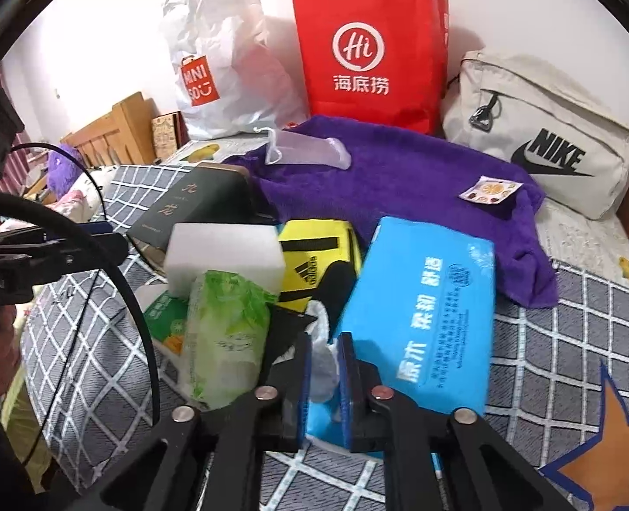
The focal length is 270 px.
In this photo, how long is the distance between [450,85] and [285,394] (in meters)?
0.481

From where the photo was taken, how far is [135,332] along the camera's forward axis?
7.96 inches

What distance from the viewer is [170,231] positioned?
20.2 centimetres

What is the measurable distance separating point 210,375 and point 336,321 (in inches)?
3.05

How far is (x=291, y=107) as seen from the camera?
44.5 cm

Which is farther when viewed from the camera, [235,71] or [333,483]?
[235,71]

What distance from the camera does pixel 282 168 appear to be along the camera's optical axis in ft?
1.108

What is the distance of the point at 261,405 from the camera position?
0.067 m

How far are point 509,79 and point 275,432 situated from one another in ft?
1.420

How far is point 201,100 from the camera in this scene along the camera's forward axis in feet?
1.306

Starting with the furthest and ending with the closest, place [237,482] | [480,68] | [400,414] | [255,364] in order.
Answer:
[480,68] → [255,364] → [400,414] → [237,482]

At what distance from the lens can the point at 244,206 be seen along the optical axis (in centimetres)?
26.6

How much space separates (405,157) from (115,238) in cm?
35.0

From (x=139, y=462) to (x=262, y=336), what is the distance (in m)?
0.107

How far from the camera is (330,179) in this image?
31.7 centimetres

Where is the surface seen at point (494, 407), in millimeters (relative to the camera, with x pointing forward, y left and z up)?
(129, -121, -101)

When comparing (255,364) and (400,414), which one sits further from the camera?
(255,364)

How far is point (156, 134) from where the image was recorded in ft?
2.556

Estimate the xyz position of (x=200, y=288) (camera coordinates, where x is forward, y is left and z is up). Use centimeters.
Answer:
(14.2, 6.5, -1.8)

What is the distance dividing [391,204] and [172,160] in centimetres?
43.0

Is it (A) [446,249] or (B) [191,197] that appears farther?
(B) [191,197]

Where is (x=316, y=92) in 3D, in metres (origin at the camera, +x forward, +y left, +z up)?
(0.415, -0.001, 0.290)

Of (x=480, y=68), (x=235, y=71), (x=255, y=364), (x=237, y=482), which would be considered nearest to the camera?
(x=237, y=482)
